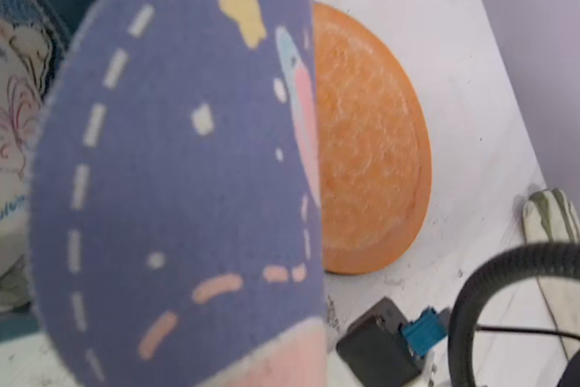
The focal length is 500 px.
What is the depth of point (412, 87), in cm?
47.9
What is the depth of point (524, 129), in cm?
57.1
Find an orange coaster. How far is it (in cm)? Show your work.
Pixel: (373, 135)
Edge pixels: (370, 31), (379, 268)
Size in pixels = √((379 − 370)² + (268 − 31)²) = 237 px
Physical size ≈ 20.1 cm
Distance from the camera = focal length × physical size / size in pixels = 500 × 20.1 / 237 = 42.4 cm
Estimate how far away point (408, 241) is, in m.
0.427
